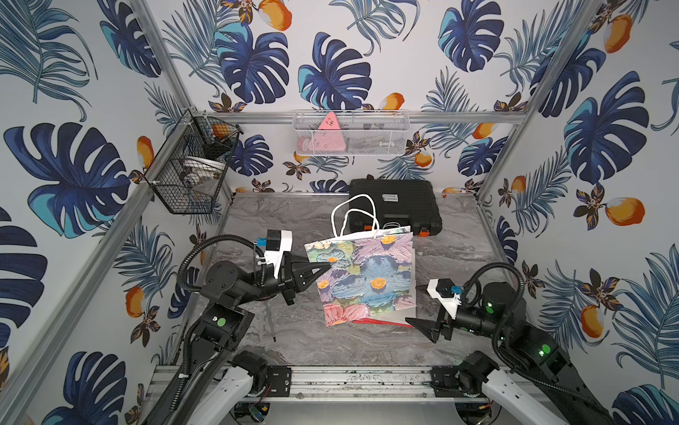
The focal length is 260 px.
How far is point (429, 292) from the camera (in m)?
0.667
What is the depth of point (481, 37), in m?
0.762
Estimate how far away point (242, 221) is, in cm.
115.2
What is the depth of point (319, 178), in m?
1.217
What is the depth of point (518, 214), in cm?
101.3
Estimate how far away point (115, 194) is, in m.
0.638
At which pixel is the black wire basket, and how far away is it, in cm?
(187, 176), 85.0 cm
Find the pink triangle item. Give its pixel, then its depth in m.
(329, 137), 0.908 m
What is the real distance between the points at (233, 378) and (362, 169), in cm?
89.9
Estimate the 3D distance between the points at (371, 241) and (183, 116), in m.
0.839
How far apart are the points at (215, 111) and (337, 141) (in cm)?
46.4
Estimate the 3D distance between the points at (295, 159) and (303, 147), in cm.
21.4
